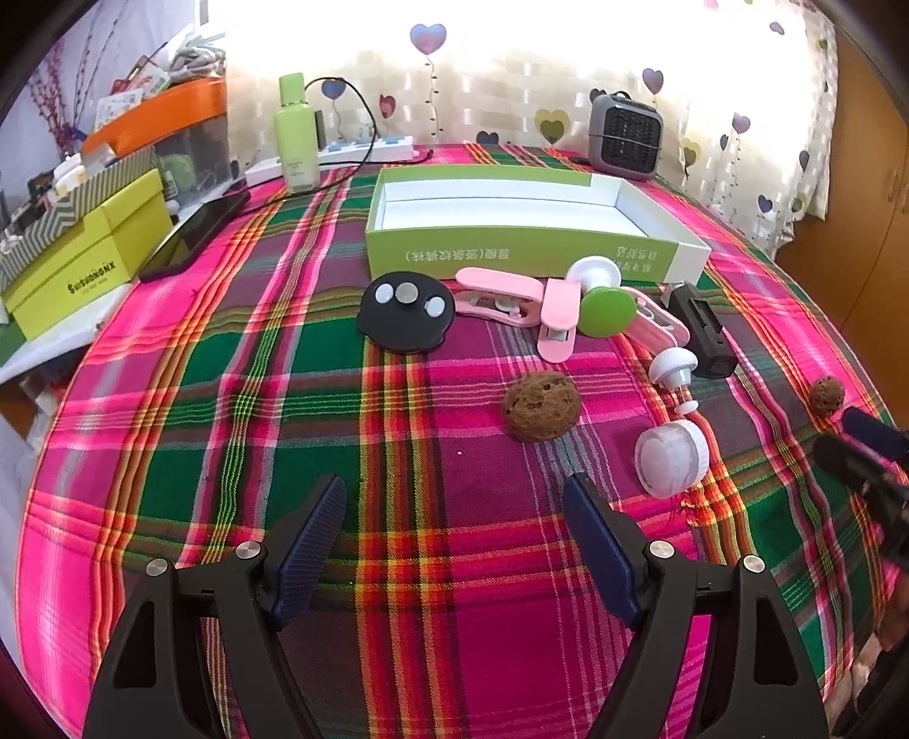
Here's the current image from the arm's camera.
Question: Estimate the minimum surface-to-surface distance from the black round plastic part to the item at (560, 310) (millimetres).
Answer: 40

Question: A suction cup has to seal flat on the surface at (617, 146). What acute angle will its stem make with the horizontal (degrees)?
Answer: 6

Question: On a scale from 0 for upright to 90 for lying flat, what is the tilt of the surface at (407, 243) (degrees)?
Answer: 0

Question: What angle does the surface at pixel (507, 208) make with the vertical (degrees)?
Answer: 88

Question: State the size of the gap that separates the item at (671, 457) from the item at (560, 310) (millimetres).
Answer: 54

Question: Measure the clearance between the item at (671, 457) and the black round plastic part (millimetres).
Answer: 93

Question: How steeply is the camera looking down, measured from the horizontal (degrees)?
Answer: 48

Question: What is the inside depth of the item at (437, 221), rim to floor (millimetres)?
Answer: 35

